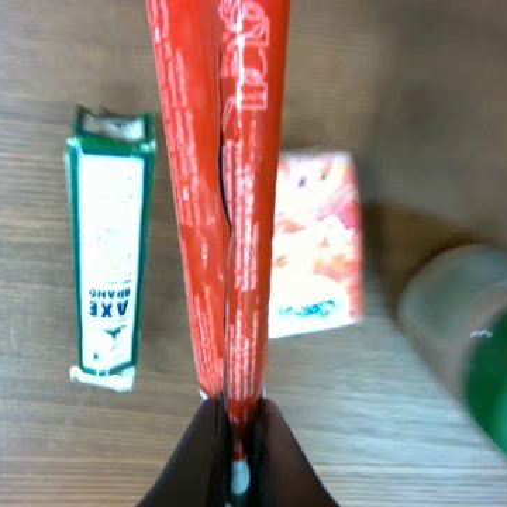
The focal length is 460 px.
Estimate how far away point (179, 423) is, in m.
0.24
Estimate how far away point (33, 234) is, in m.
0.20
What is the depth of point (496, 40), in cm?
19.2
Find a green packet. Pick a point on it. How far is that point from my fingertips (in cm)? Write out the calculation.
Where the fingertips would meet: at (239, 420), depth ≈ 9.5 cm
Green packet: at (109, 155), depth ≈ 16.4 cm
Ahead = object depth - fingertip depth = 16.4 - 9.5 = 6.9 cm
Right of the fingertips ≈ -4.7 cm
Down from the fingertips ≈ -7.0 cm
Straight-line distance = √(ahead² + right² + down²) = √(6.9² + (-4.7)² + (-7.0)²) = 10.9 cm
